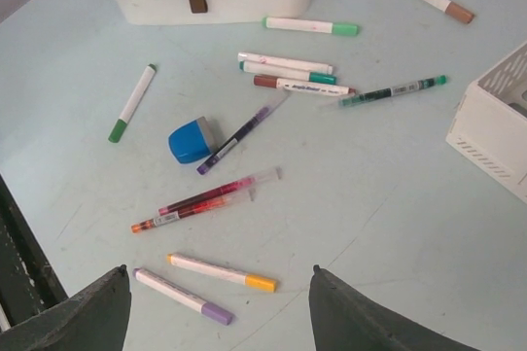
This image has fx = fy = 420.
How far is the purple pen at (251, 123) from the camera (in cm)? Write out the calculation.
Actual size: about 14.4 cm
Edge pixels: (199, 173), (285, 92)
Size in pixels = sqrt((285 - 199)^2 + (173 - 92)^2) = 118 px
Distance = focal length * actual size / size in pixels = 420 * 14.4 / 118 = 51.3 cm
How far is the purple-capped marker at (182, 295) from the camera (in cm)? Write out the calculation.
Actual size: about 12.1 cm
Edge pixels: (133, 271), (231, 320)
Size in pixels = sqrt((231 - 133)^2 + (320 - 271)^2) = 110 px
Distance = focal length * actual size / size in pixels = 420 * 12.1 / 110 = 46.2 cm
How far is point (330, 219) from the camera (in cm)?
43.8
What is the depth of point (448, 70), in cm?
46.4
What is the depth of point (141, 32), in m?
0.61
